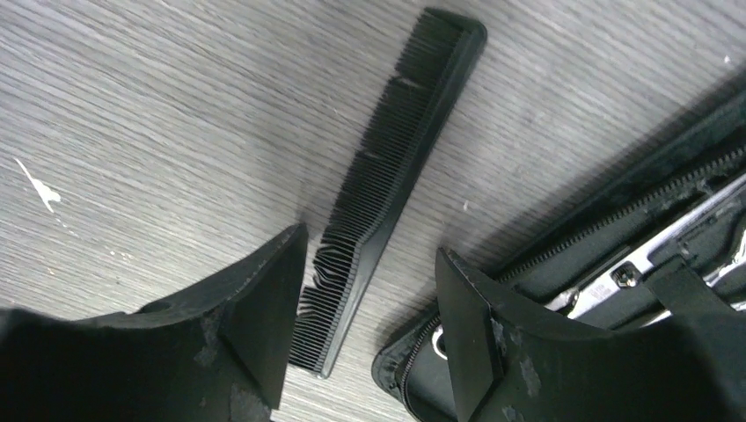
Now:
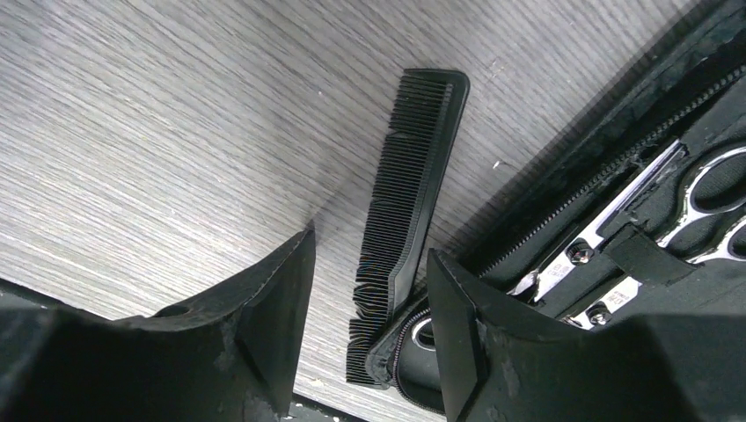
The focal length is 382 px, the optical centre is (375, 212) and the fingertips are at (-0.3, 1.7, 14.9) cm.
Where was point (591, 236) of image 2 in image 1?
[640, 260]
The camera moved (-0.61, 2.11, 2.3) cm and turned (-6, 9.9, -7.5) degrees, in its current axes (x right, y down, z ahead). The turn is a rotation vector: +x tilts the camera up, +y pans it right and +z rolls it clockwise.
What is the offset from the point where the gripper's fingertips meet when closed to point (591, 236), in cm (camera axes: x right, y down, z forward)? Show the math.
In image 1: (640, 260)
Lens distortion: small
Without the rotation = (640, 260) rotated by (6, -9.9, 7.5) degrees = (545, 244)
Disparity in x = 545 - 591 = -46 px
Pixels from centre = 545 - 375 = 170 px
Depth = (focal length * move right - pixels from centre * move ahead) / disparity = (382 * (-0.61) - 170 * 2.3) / (-46) = (-233.02 - 391) / (-46) = -624.02 / (-46) = 13.6 cm
Right of the camera = (x - centre x) * depth / focal length = (591 - 375) * 13.6 / 382 = 7.7 cm
Down from the camera = (y - centre y) * depth / focal length = (236 - 212) * 13.6 / 382 = 0.9 cm
Offset = (right, down, depth) - fingertips = (7.7, 0.9, 13.6) - (-0.3, 1.7, 14.9) = (8.0, -0.8, -1.3) cm
Between the fingers? no
